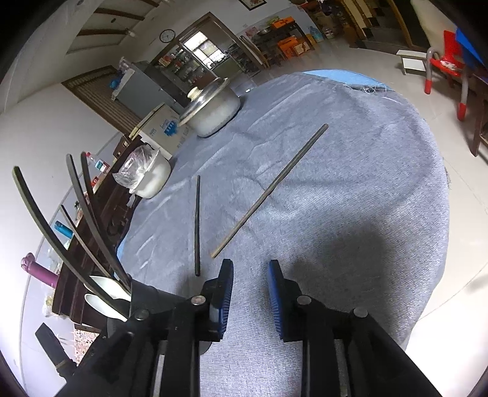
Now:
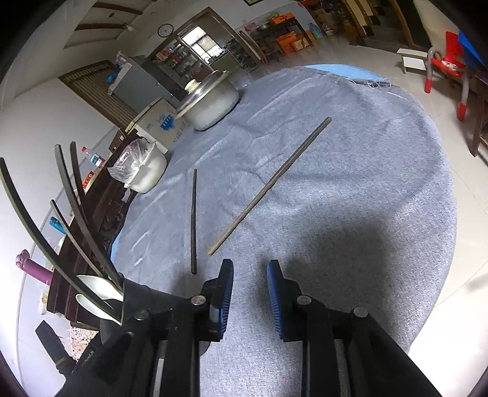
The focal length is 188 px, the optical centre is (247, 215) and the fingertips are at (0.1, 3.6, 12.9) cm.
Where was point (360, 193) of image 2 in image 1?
[354, 198]
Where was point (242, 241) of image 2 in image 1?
[243, 244]
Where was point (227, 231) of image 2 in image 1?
[228, 235]
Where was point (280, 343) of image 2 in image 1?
[279, 341]
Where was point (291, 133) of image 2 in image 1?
[290, 140]
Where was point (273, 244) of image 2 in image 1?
[271, 247]
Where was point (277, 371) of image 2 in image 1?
[274, 367]
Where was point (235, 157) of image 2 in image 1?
[237, 164]
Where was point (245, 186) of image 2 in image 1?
[246, 192]
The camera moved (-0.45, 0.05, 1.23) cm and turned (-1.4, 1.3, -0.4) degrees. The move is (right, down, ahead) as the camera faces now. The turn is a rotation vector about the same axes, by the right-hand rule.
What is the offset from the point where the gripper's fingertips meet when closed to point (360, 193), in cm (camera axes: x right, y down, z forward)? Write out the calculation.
Match in image 1: (354, 198)
Lens distortion: too large to triangulate
Estimated depth ~ 14.9 cm
Right of the camera ~ 10.4 cm
Down from the camera ~ -2.0 cm
Offset = (right, down, depth) - fingertips = (10.4, -2.0, 14.9) - (0.1, 3.6, 12.9) = (10.3, -5.6, 2.0) cm
Between the fingers? no
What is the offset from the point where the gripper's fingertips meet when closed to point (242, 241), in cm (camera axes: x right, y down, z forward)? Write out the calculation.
Match in image 1: (243, 244)
Lens distortion: small
With the camera's turn undone = (243, 244) rotated by (1.4, -1.3, 0.4) degrees = (239, 239)
Parallax in x = 239 - 242 = -3 px, too small to triangulate
Estimated depth ~ 21.0 cm
Right of the camera = (x - centre x) * depth / focal length = (242 - 247) * 21.0 / 188 = -0.6 cm
Down from the camera = (y - centre y) * depth / focal length = (241 - 215) * 21.0 / 188 = 2.9 cm
Offset = (right, down, depth) - fingertips = (-0.6, 2.9, 21.0) - (0.1, 3.6, 12.9) = (-0.7, -0.7, 8.1) cm
Between the fingers? no
